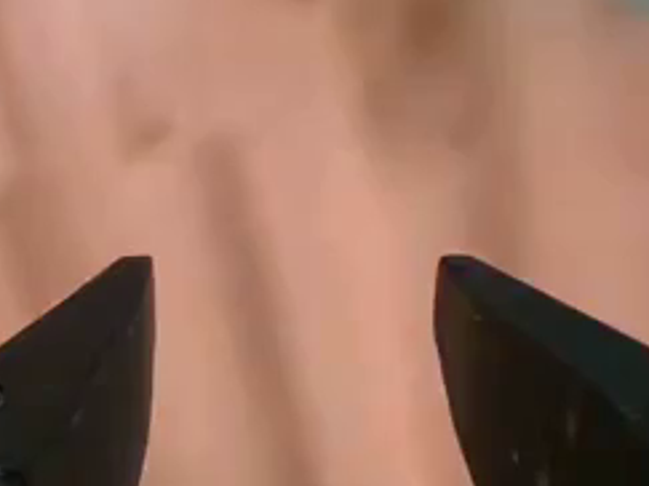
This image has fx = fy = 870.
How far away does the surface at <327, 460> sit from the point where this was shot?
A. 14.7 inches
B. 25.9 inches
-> A.
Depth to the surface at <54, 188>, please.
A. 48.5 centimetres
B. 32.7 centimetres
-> B.
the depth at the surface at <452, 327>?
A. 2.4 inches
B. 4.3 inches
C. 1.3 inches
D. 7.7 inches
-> B.
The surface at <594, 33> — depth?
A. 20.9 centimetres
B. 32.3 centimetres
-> B.
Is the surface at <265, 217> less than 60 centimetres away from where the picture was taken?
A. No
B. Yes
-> B.
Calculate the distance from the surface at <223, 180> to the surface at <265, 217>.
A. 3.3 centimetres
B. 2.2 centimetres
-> B.
